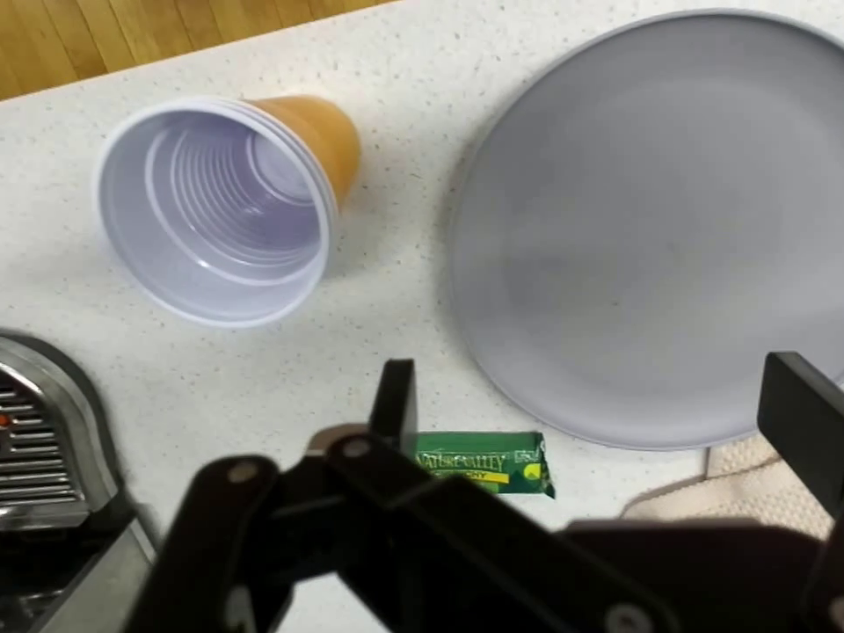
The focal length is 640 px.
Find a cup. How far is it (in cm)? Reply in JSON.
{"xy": [226, 172], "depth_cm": 32.2}
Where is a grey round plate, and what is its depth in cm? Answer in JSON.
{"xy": [691, 222], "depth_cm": 36.7}
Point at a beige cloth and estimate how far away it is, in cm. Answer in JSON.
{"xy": [749, 486], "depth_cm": 43.5}
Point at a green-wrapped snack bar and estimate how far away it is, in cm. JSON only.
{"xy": [495, 458], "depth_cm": 43.7}
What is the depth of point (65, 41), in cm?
115.4
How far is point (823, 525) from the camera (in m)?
0.435
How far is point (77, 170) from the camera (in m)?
0.381
